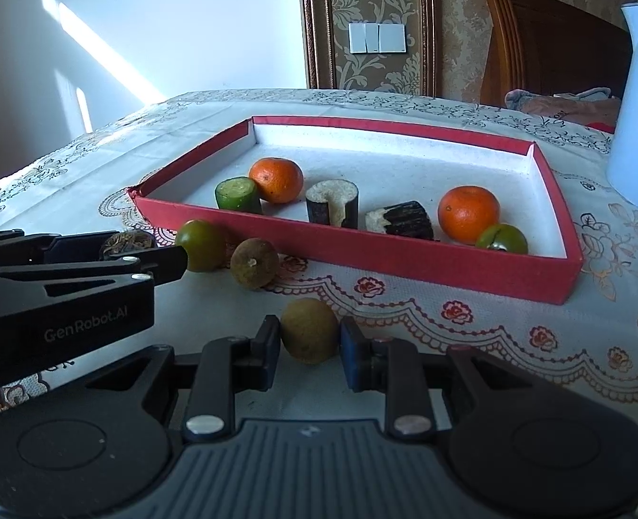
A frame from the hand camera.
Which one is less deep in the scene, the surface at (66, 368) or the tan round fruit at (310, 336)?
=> the tan round fruit at (310, 336)
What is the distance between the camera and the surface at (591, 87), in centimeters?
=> ~103.9cm
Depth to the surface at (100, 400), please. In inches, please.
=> ~2.3in
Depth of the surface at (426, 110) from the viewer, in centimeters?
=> ~49.9cm
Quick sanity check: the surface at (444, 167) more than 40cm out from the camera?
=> no
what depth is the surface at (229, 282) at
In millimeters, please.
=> ~214mm
